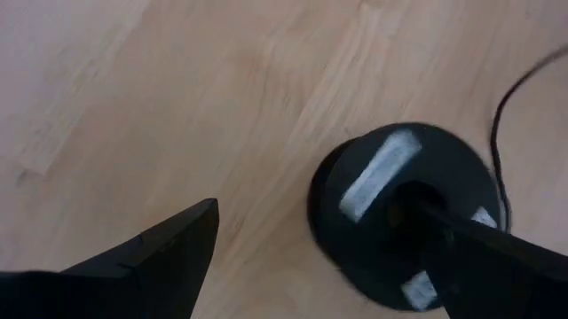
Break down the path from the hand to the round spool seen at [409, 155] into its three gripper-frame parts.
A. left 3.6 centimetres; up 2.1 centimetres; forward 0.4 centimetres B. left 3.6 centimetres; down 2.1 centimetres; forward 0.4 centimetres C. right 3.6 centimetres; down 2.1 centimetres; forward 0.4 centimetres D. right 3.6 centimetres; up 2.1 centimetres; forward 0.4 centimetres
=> D. right 3.6 centimetres; up 2.1 centimetres; forward 0.4 centimetres
